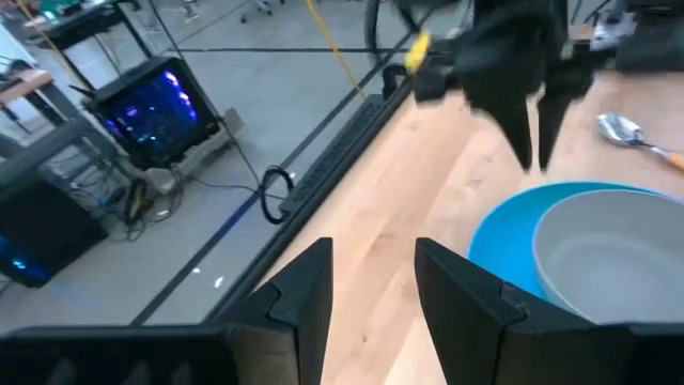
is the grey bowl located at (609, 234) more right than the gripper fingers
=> Yes
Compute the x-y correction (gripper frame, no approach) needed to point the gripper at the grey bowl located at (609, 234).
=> Move the gripper 0.266 m right and 0.105 m down.
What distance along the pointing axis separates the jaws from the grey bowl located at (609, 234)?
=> Around 0.227 m forward.
